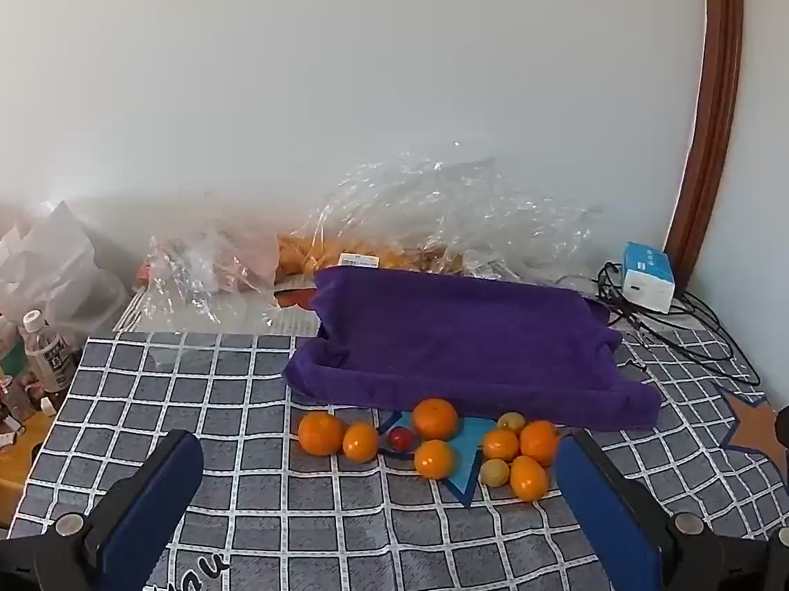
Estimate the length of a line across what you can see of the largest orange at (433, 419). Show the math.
True size ≈ 4.0 cm
Opposite edges: (412, 419), (458, 419)
Size in the image = 458 − 412 = 46 px
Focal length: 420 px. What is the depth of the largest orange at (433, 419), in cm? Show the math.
Depth = focal length × true size / size in the image = 420 × 4.0 / 46 = 36.5 cm
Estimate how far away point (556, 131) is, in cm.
59.1
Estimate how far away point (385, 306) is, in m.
0.533
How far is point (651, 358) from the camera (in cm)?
47.5
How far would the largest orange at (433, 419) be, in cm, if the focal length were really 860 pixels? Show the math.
Depth = focal length × true size / size in the image = 860 × 4.0 / 46 = 74.8 cm
